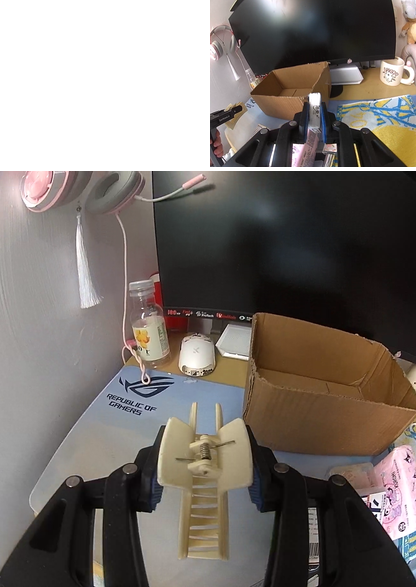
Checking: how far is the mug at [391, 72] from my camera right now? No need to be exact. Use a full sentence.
Along the camera's viewing axis, the mug at [391, 72] is 23 centimetres out.
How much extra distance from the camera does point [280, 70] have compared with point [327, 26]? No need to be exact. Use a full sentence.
The difference in camera distance, point [280, 70] minus point [327, 26], is 13 centimetres.
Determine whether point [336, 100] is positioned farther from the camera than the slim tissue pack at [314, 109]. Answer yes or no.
yes
